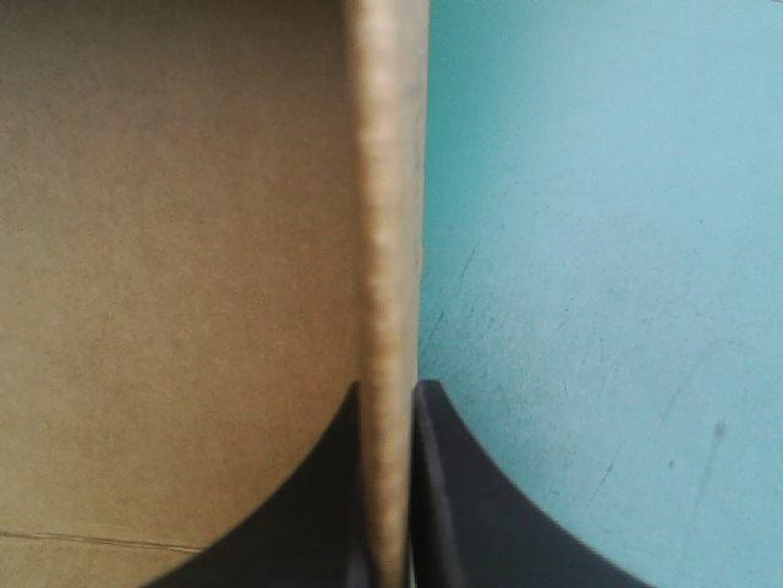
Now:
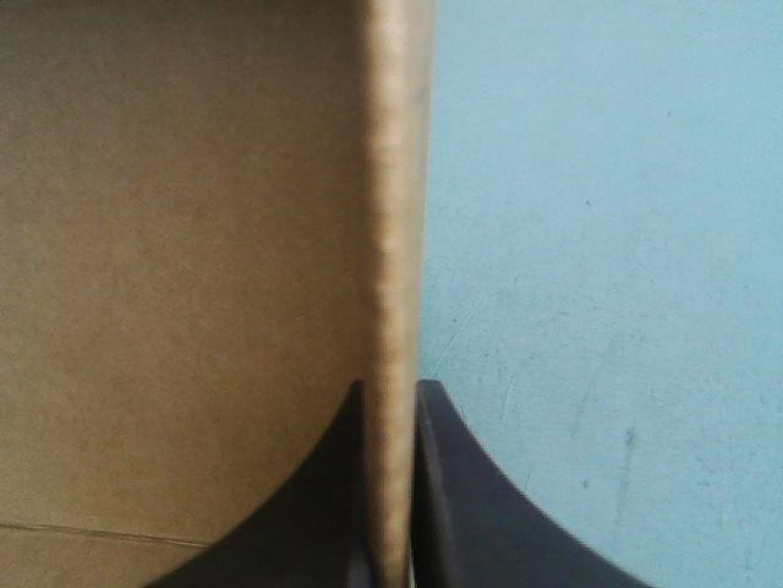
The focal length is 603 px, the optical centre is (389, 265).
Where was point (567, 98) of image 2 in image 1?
[689, 128]
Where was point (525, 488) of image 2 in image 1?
[613, 459]
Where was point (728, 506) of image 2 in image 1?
out of view
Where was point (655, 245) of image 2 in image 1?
[763, 263]
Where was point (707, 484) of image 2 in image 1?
out of view
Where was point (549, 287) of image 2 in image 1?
[655, 290]
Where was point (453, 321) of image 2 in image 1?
[561, 310]
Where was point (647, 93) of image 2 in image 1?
[769, 127]
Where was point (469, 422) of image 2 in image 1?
[567, 396]
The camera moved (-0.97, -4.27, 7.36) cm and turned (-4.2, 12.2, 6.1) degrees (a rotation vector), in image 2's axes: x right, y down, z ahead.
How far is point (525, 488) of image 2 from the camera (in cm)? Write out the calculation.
In image 1: (613, 459)
Lens distortion: small
With the camera's turn undone = (613, 459) rotated by (4.2, -12.2, -6.1) degrees = (488, 386)
Shift in y = 386 - 488 = -102 px
Pixels from centre = 386 - 265 = 121 px
Depth = (focal length * move down - pixels from centre * move ahead) / shift = (603 * (-4.27) - 121 * 7.36) / (-102) = (-2574.81 - 890.56) / (-102) = -3465.37 / (-102) = 34.0 cm
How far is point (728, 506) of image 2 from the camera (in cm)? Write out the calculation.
In image 1: out of view, so can't triangulate
Estimated depth ≈ 33.9 cm
